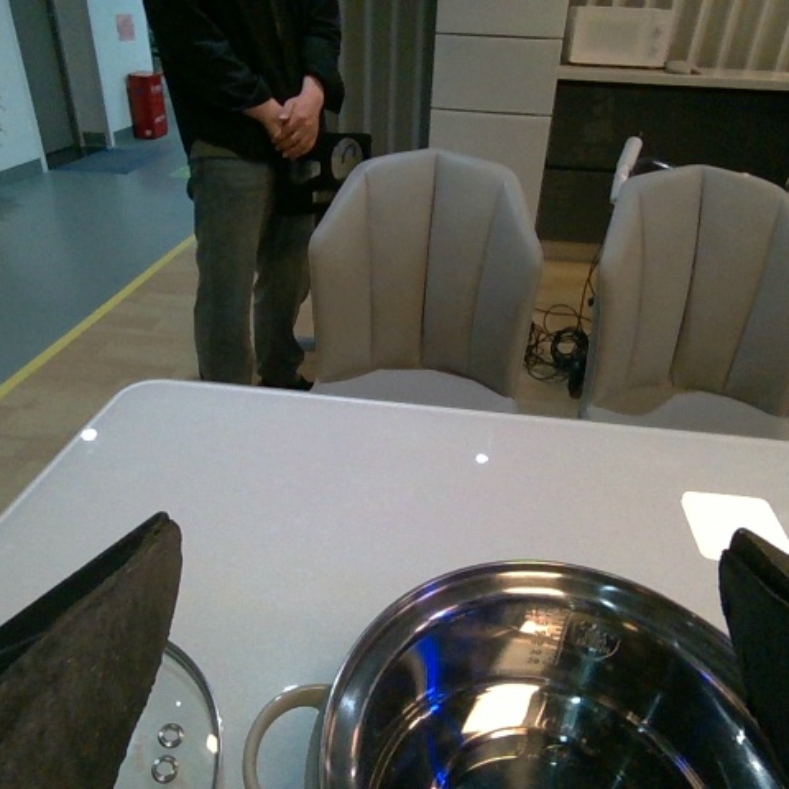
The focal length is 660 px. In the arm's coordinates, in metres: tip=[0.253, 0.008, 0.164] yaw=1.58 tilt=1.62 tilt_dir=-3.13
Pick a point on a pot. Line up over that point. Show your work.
Pot: at (554, 579)
Going straight down, the gripper lands: below the picture
Offset right in the picture ~ 0.096 m
Offset up in the picture ~ 0.215 m
Picture right, in the arm's axes = (cos(yaw), sin(yaw)) = (cos(1.58), sin(1.58)) = (-0.009, 1.000)
Picture up, in the arm's axes = (-sin(yaw), cos(yaw)) = (-1.000, -0.009)
Move = offset right * picture right + offset up * picture up = 0.096 * (-0.009, 1.000) + 0.215 * (-1.000, -0.009) = (-0.216, 0.094) m
New position = tip + move = (0.253, 0.008) + (-0.216, 0.094) = (0.037, 0.102) m
Distance to move = sqrt((-0.216)**2 + 0.094**2) = 0.236 m
Lined up to begin with (within 0.02 m)? 0.236 >= 0.02, so no
